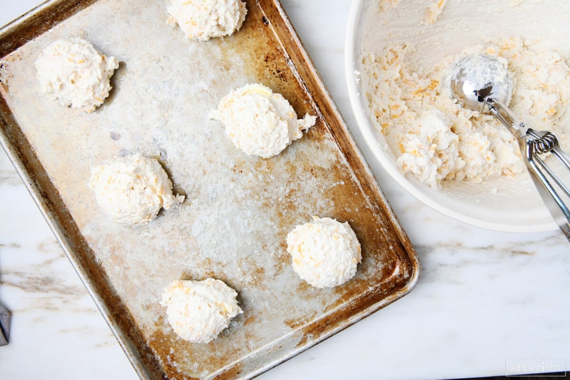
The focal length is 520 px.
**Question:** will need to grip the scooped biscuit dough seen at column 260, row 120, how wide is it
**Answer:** 7.0 cm

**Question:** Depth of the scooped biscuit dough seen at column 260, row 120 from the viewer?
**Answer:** About 39.2 cm from the camera.

